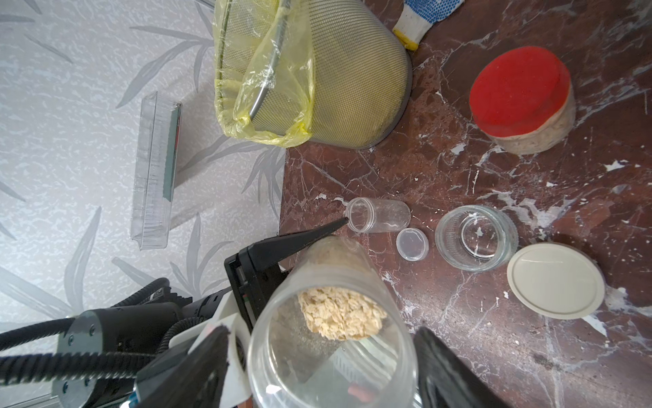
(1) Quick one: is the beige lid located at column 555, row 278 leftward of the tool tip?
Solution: no
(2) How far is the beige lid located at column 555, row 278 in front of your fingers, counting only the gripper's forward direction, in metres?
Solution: 0.139
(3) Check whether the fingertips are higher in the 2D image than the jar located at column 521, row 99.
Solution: no
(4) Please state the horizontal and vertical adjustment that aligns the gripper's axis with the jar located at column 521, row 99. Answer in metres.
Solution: right by 0.179, up by 0.075
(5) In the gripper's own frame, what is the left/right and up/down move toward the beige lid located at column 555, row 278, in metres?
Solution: right by 0.270, down by 0.098
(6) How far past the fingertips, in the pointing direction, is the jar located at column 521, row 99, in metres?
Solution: 0.160
